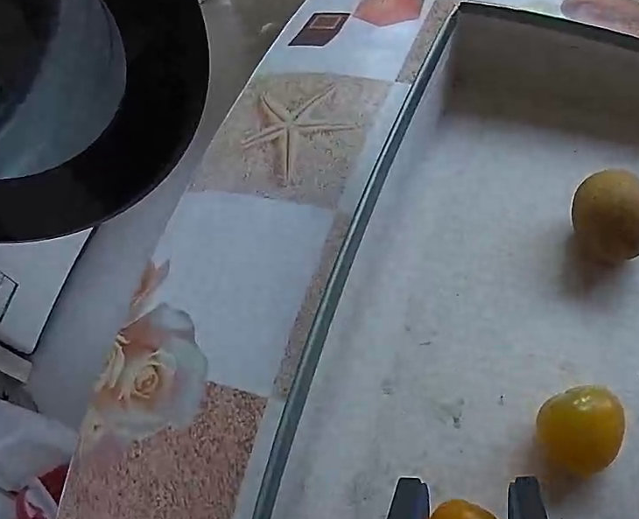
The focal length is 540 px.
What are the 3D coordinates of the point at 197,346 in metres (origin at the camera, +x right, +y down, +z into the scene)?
(-0.039, 0.026, 0.167)

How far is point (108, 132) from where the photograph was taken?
561 millimetres

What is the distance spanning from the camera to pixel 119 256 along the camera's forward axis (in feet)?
2.991

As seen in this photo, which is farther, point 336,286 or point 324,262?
point 324,262

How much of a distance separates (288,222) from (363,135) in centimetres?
4.3

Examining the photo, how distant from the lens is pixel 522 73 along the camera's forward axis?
17.7 centimetres

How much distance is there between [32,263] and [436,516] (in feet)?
2.795

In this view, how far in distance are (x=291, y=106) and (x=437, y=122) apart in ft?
0.193

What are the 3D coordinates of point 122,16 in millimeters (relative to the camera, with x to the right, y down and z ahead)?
(-188, -219, 431)

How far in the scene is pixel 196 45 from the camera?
462 millimetres

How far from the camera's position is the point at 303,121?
7.99 inches

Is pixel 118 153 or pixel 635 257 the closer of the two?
pixel 635 257

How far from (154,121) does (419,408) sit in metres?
0.485

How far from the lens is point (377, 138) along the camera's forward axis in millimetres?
190

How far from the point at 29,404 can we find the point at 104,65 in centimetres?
58.6

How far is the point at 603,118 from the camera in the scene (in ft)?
0.565

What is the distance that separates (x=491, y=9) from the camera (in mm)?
165

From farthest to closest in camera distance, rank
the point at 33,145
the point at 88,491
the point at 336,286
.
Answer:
the point at 33,145, the point at 88,491, the point at 336,286

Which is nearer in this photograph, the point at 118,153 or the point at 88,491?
the point at 88,491

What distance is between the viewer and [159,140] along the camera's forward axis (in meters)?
0.554

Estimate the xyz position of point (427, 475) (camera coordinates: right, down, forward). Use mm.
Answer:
(26, 55, 128)

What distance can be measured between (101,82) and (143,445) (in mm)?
512

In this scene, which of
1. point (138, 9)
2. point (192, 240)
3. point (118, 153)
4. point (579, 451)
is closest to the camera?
point (579, 451)
